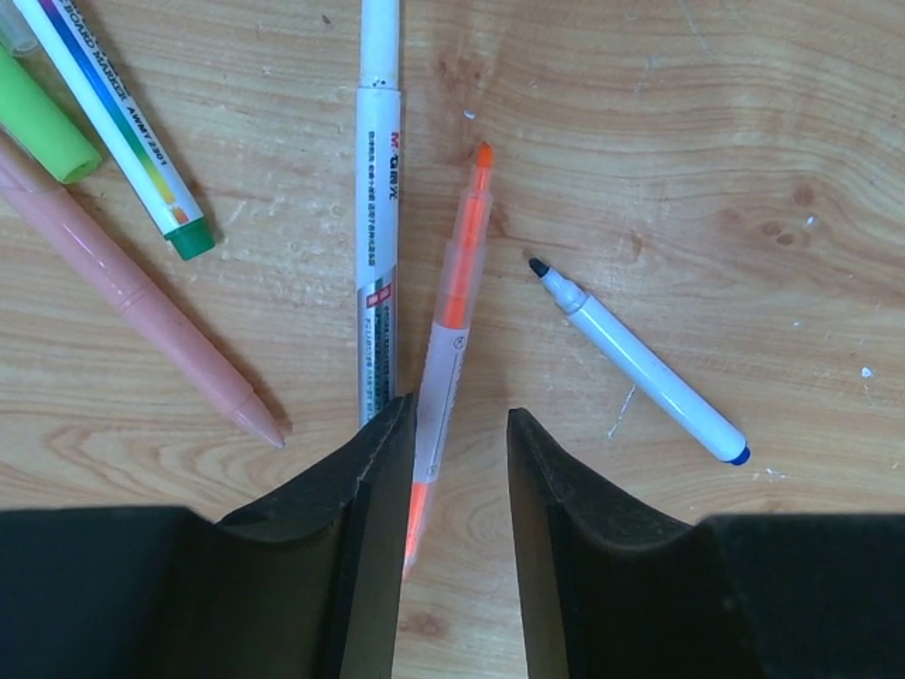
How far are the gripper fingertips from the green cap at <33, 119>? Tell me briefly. Something like 0.120 m.
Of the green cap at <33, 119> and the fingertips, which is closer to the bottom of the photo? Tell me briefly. The fingertips are closer to the bottom edge than the green cap at <33, 119>.
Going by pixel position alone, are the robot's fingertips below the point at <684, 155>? Yes.
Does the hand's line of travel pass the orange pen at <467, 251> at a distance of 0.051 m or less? yes
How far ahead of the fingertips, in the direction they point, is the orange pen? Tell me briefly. Approximately 0.026 m.
